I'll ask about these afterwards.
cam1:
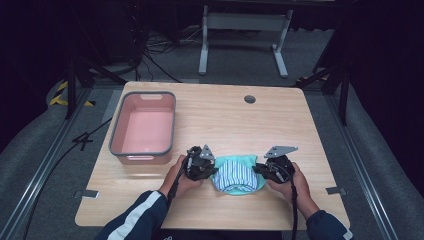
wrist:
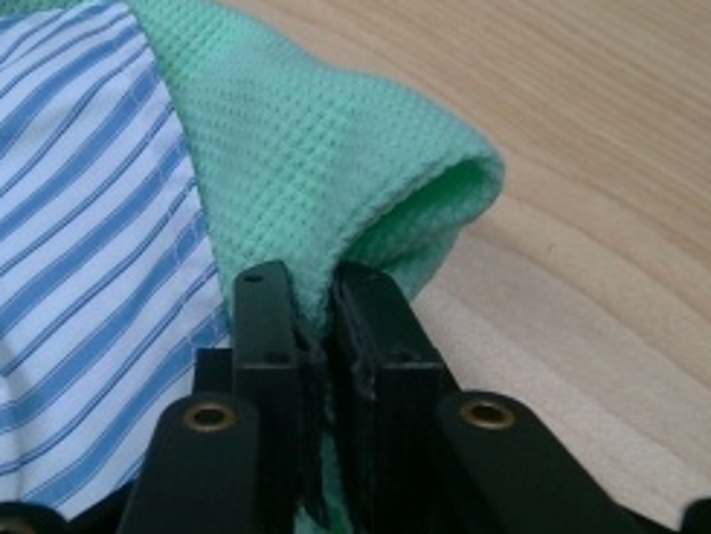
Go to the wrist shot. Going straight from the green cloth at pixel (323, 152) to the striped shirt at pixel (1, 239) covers 64mm.
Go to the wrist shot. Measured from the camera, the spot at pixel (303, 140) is 112mm away.
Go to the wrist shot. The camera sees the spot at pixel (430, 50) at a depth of 178mm.
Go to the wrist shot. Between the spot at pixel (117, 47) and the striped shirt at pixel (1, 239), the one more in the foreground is the striped shirt at pixel (1, 239).
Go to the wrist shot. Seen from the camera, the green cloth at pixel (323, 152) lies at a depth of 108mm.
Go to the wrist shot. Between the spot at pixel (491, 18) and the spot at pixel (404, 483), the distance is 146mm.
